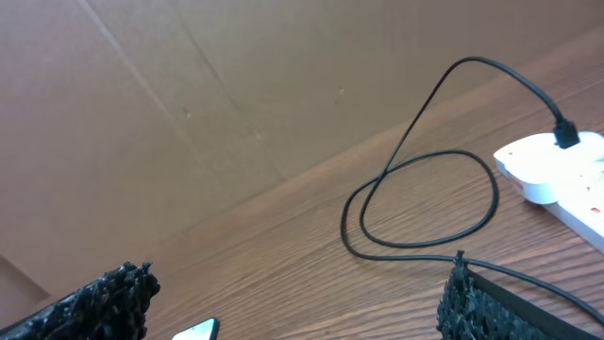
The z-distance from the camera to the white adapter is 24.7 centimeters.
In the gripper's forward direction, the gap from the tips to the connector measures 16.6 centimeters.
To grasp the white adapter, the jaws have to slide right.
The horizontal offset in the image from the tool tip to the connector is 21.4 centimeters to the right.
